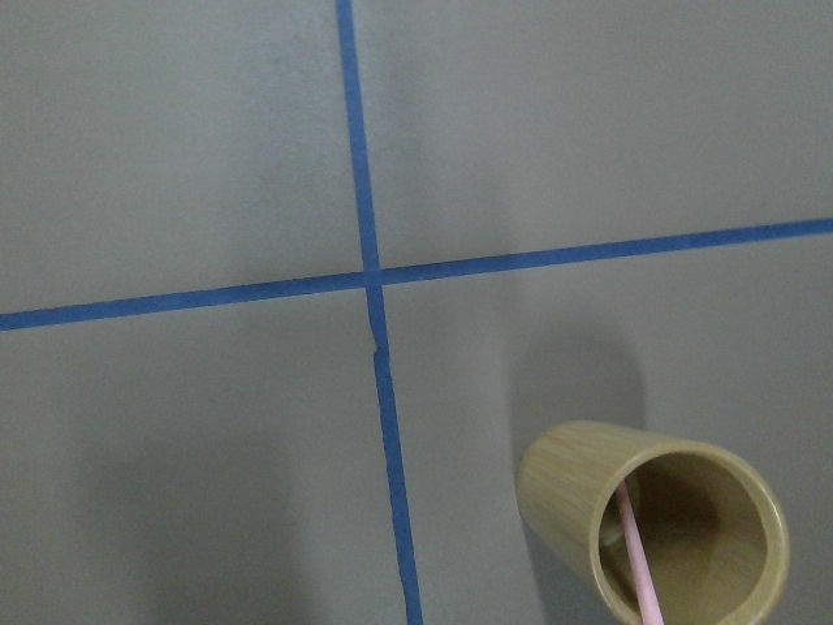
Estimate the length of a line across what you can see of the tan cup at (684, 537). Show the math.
Actual size ≈ 13.4 cm
Endpoints: (519, 504), (787, 558)
Size in pixels = √((787 − 519)² + (558 − 504)²) = 273 px
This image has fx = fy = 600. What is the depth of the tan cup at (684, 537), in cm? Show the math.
Distance from the camera = focal length × actual size / size in pixels = 600 × 13.4 / 273 = 29.5 cm
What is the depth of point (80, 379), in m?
0.350
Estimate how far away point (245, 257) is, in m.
0.364
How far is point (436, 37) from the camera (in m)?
0.388
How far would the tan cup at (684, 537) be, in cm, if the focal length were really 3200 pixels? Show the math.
Distance from the camera = focal length × actual size / size in pixels = 3200 × 13.4 / 273 = 157.1 cm
